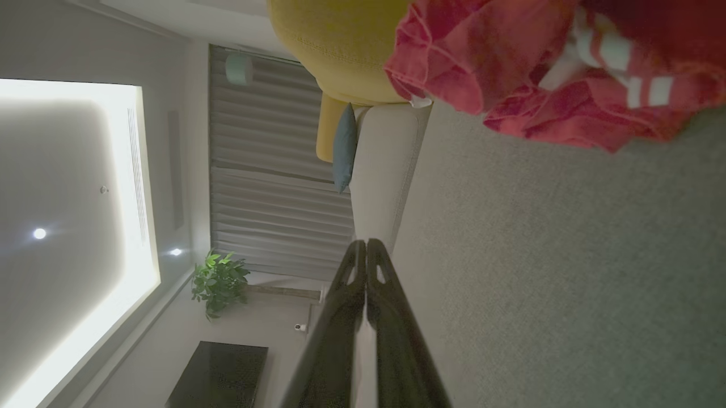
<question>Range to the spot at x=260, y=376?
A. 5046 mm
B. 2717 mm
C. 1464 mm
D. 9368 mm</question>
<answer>B</answer>
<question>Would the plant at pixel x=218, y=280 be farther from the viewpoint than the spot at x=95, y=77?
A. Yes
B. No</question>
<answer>A</answer>
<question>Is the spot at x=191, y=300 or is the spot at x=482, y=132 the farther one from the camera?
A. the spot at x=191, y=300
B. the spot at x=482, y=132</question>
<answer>A</answer>
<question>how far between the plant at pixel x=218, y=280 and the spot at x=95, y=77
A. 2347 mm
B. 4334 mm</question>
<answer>A</answer>
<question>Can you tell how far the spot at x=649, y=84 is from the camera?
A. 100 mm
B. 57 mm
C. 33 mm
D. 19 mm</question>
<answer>A</answer>
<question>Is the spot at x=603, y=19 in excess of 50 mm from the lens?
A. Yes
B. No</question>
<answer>A</answer>
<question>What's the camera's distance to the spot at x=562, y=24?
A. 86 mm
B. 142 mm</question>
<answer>A</answer>
